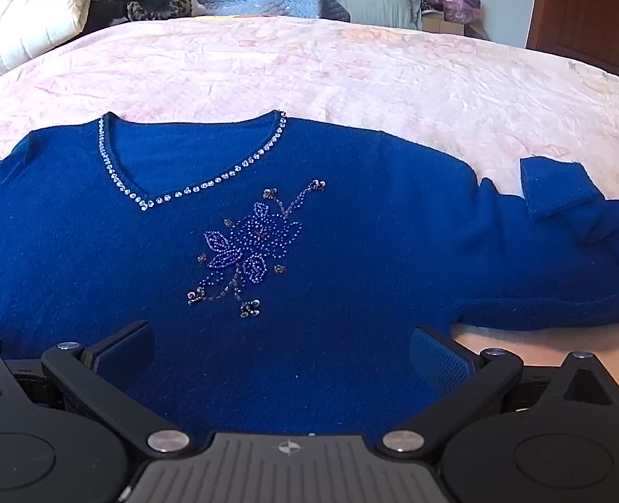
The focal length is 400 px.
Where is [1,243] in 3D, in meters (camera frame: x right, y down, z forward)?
(-0.244, -0.003, 0.249)

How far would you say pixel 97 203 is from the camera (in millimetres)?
280

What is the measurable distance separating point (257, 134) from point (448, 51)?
0.35m

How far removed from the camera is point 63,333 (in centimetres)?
20.3

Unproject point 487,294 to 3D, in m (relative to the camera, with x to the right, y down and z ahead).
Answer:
(0.107, 0.026, 0.223)

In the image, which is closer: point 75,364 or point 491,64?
point 75,364

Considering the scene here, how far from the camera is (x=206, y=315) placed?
8.50 inches

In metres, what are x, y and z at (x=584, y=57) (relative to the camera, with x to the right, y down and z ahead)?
(1.599, -1.070, 1.677)

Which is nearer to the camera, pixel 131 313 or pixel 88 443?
pixel 88 443

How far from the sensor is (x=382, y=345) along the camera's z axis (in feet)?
0.66

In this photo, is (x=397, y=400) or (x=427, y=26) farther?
(x=427, y=26)

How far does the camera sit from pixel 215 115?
0.37 metres

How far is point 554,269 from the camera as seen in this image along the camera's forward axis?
23.1 cm

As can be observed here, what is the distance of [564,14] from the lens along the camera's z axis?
1.56 metres

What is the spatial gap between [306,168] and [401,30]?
1.397ft

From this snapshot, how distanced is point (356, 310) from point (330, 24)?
1.774 feet

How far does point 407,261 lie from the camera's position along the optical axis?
239 mm

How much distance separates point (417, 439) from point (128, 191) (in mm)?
288

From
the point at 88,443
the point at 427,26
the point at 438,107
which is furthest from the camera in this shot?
the point at 427,26

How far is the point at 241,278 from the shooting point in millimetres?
233

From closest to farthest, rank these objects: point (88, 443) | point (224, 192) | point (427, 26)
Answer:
point (88, 443) < point (224, 192) < point (427, 26)

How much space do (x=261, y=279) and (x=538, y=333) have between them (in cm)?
16.9

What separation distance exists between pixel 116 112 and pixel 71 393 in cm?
39.9
